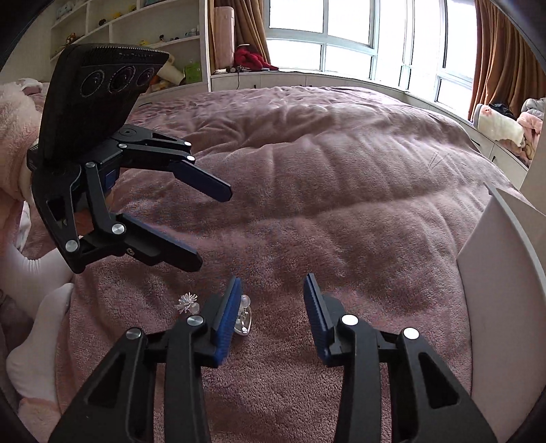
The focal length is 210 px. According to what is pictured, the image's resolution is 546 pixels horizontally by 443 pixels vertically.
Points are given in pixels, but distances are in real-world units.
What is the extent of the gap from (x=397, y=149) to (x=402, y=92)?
1.96m

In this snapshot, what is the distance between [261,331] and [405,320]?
4.49 inches

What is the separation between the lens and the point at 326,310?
3.33 inches

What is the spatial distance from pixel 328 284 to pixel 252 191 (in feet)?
0.41

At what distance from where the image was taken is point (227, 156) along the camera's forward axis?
0.916 feet

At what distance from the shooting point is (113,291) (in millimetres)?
150

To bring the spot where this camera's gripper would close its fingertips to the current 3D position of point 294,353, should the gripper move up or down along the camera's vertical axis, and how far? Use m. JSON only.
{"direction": "down", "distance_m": 0.052}

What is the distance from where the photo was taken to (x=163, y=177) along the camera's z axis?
0.25m

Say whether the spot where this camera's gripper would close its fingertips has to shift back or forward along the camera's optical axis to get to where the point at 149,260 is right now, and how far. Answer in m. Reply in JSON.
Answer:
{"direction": "back", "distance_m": 0.033}

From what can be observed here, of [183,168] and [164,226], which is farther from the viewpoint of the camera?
[164,226]

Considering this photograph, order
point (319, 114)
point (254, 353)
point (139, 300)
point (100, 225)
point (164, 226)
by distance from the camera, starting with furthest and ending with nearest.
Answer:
point (319, 114) > point (164, 226) > point (139, 300) > point (254, 353) > point (100, 225)

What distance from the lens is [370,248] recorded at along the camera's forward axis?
0.586 feet

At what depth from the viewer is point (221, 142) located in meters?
0.32

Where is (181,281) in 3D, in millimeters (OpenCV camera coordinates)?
(-78, 46, 163)

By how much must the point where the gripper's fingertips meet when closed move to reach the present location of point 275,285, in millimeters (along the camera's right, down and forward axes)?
(1, 10, 33)

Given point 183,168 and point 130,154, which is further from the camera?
point 183,168

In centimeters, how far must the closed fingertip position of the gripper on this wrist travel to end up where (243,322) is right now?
4.2

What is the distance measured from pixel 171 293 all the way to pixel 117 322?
0.202 feet

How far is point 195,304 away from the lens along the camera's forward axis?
15.1 centimetres

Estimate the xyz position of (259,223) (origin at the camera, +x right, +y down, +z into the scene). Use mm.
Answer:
(-14, -3, 204)

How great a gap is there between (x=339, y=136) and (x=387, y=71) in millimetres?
2711

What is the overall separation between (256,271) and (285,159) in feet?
0.51

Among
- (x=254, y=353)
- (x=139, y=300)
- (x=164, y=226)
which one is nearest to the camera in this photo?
(x=254, y=353)

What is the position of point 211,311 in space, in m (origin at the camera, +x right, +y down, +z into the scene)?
(-0.027, 0.037, 0.083)

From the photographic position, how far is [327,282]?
0.16 m

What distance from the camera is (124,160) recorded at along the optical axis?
5.11 inches

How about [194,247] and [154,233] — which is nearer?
[154,233]
